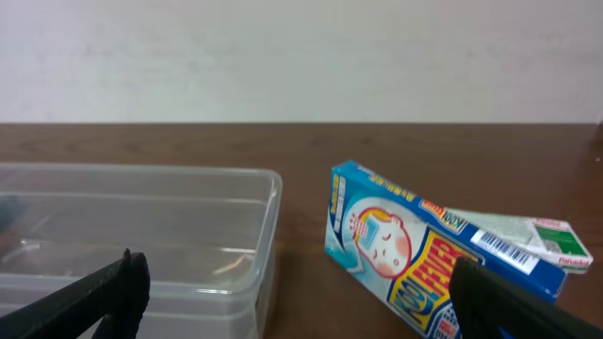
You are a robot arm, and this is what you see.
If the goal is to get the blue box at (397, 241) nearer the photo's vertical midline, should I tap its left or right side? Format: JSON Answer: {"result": "right"}
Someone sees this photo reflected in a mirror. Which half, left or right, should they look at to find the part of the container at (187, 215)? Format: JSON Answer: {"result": "right"}
